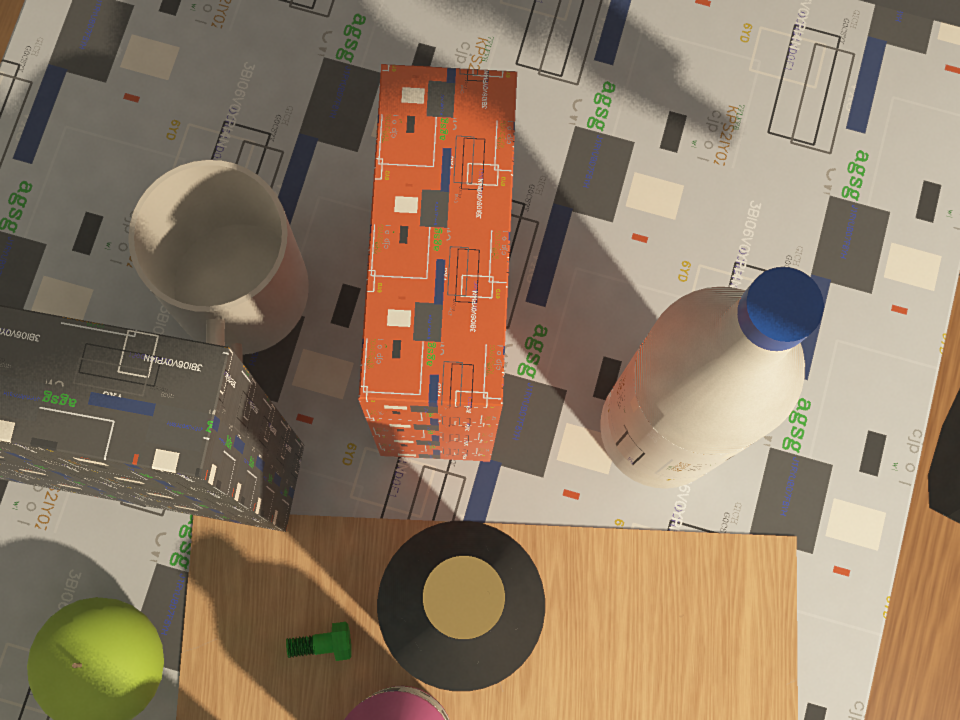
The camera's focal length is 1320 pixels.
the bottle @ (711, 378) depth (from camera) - 579 mm
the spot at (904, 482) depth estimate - 800 mm
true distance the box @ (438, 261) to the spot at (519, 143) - 243 mm
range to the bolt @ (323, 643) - 756 mm
